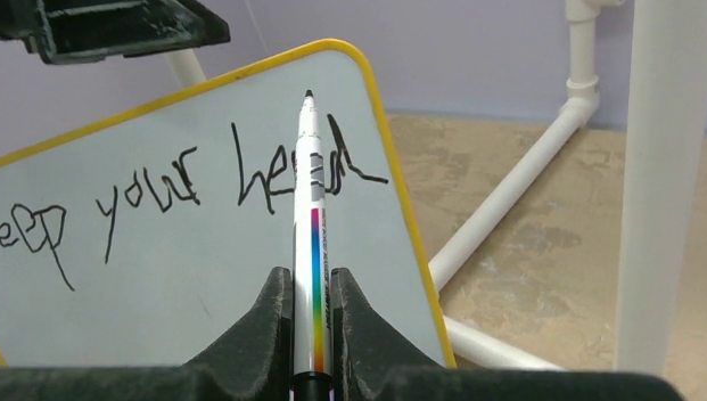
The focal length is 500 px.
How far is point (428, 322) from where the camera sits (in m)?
0.327

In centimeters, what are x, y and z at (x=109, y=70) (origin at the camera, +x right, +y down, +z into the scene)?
(-36.4, -19.5, 72.2)

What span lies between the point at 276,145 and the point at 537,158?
0.347 m

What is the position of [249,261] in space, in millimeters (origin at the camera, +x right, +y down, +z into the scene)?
(-70, 41, 329)

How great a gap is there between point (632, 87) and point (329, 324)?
0.478 feet

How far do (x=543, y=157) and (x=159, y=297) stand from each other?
0.423 metres

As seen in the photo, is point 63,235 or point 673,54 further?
point 63,235

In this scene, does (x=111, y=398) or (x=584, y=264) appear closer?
(x=111, y=398)

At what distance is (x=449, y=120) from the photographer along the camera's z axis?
2.354 ft

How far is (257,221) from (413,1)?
48.7 centimetres

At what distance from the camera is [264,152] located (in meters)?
0.312

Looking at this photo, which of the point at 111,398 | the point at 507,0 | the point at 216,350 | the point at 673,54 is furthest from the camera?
the point at 507,0

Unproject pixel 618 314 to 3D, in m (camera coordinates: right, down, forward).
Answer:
(0.138, 0.060, 0.263)

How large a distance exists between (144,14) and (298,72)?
91mm

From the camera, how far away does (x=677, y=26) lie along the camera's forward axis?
16.6 cm

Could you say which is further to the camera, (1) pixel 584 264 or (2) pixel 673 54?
(1) pixel 584 264

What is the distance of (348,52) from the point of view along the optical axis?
0.965 ft

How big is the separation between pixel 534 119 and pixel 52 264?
58.4 cm

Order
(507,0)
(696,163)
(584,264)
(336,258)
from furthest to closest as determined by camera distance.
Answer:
(507,0) > (584,264) > (336,258) > (696,163)

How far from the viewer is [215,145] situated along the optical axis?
0.314 metres

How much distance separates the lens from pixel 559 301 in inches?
17.03

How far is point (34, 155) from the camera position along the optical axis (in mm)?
327

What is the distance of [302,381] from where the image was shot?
0.363 ft
